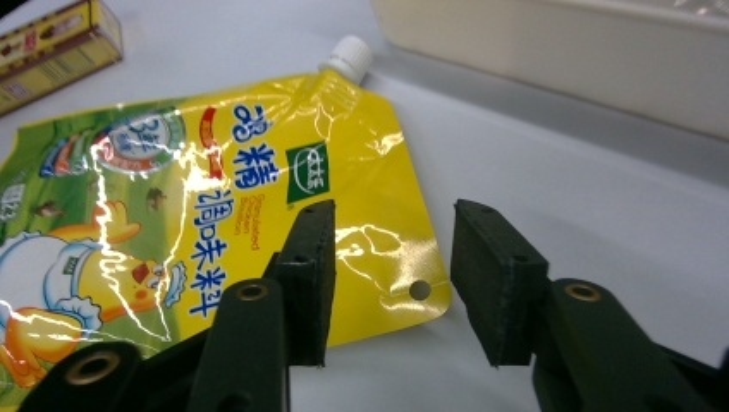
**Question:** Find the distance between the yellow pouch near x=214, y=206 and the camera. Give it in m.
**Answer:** 0.166 m

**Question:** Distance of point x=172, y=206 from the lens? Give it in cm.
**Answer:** 16.8 cm

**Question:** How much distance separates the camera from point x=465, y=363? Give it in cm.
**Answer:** 12.1 cm

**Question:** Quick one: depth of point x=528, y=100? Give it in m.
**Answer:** 0.167 m

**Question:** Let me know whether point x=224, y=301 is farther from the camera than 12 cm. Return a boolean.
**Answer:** false

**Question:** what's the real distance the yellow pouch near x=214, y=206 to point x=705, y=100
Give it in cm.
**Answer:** 18.9 cm

